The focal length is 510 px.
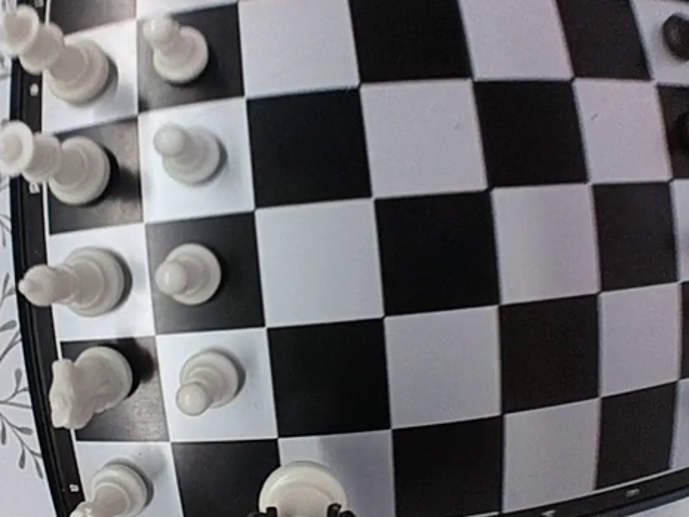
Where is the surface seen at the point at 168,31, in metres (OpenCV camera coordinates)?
(-0.042, -0.056, 0.111)

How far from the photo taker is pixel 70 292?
11.0 centimetres

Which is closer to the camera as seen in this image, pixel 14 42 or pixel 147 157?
pixel 14 42

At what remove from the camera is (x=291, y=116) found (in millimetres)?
132

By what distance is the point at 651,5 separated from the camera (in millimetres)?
136

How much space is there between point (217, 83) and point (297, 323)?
0.229 ft

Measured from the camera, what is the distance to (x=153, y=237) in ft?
0.431

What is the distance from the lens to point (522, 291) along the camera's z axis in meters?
0.134

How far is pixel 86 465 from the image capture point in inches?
5.14

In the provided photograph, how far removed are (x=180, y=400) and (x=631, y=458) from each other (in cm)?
13.7

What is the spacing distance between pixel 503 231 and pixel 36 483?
17.8 cm

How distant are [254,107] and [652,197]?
121 millimetres

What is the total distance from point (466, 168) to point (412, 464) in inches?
3.27

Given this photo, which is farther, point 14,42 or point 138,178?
point 138,178

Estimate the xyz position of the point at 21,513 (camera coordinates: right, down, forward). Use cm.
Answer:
(-12.0, 9.7, 14.6)

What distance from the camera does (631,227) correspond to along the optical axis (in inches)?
5.32

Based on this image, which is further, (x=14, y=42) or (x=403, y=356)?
(x=403, y=356)

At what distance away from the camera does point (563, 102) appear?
135mm

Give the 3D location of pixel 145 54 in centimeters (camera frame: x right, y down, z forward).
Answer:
(-5.7, -6.0, 13.1)

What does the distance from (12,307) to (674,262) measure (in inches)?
8.57

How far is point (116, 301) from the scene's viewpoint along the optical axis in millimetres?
128
